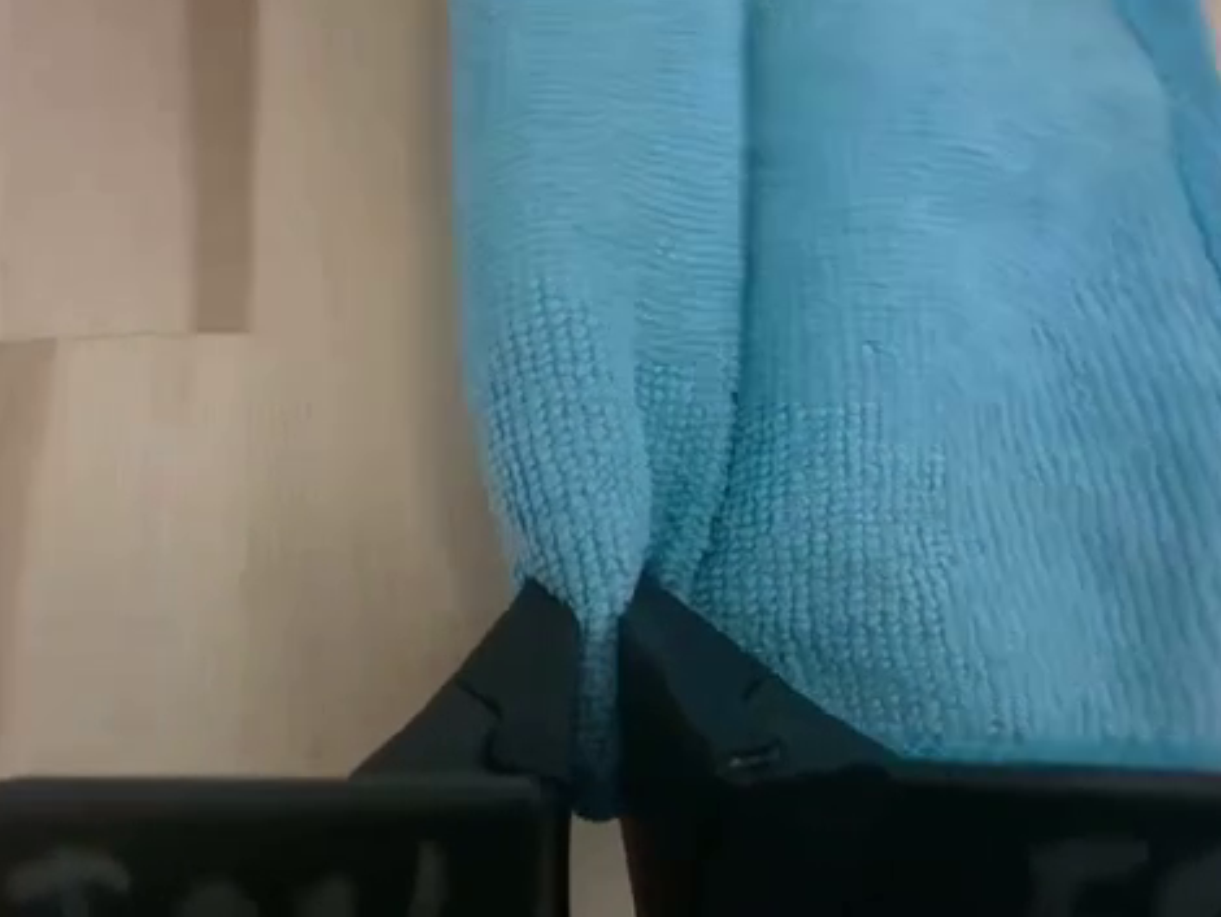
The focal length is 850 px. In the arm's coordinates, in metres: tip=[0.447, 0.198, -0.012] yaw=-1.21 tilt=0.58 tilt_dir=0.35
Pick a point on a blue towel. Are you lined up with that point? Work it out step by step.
Blue towel: at (879, 271)
Where the gripper would land: (575, 600)
Error right in the picture ≈ 0.041 m
Error up in the picture ≈ 0.044 m
Picture right, in the arm's axes = (cos(yaw), sin(yaw)) = (cos(-1.21), sin(-1.21)) = (0.353, -0.936)
Picture up, in the arm's axes = (-sin(yaw), cos(yaw)) = (0.936, 0.353)
Move = error right × picture right + error up × picture up = 0.041 × (0.353, -0.936) + 0.044 × (0.936, 0.353) = (0.056, -0.023) m
New position = tip + move = (0.447, 0.198) + (0.056, -0.023) = (0.503, 0.175) m
Distance to move = √(0.056² + (-0.023)²) = 0.061 m
Lined up (within 0.02 m)? 0.061 ≥ 0.02, so no
